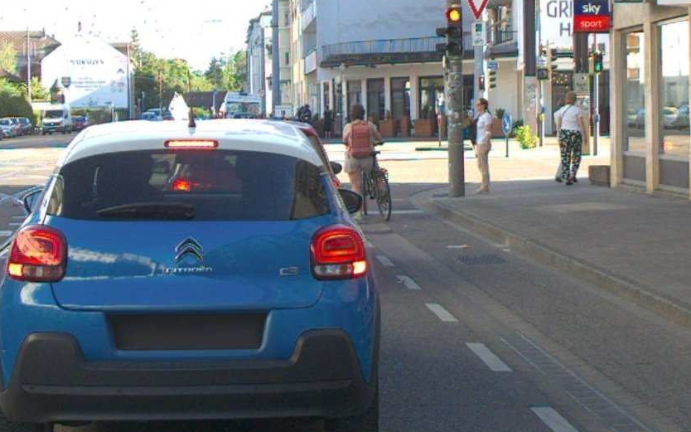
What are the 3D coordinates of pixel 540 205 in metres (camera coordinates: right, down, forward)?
(2.83, -0.15, 19.49)

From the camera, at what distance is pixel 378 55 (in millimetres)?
68116

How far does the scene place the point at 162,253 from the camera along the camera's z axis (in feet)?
18.2

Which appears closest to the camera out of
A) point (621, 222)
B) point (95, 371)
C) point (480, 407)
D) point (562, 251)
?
point (95, 371)

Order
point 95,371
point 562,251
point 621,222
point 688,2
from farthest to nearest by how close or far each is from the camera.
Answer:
point 688,2, point 621,222, point 562,251, point 95,371

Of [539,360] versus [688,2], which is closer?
[539,360]

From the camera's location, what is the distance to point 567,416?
707cm

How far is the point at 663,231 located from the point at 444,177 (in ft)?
49.5

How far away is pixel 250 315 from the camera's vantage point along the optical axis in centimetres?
558

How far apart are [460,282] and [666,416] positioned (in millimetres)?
5828

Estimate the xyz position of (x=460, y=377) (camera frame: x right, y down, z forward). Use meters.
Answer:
(0.69, 0.92, 8.16)

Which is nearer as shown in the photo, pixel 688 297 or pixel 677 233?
pixel 688 297

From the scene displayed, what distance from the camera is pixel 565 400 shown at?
7.46 meters

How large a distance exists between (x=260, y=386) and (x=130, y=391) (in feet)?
1.76

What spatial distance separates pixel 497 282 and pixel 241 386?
23.5ft

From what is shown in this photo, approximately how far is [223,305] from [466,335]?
14.0 feet

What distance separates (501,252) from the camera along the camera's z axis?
15146 millimetres

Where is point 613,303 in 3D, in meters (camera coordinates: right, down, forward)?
(2.19, 0.68, 11.01)

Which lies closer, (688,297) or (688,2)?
(688,297)

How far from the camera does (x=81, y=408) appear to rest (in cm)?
550

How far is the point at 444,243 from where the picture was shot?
16348mm

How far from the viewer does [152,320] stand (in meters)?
5.56

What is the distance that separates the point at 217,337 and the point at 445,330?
4.34m
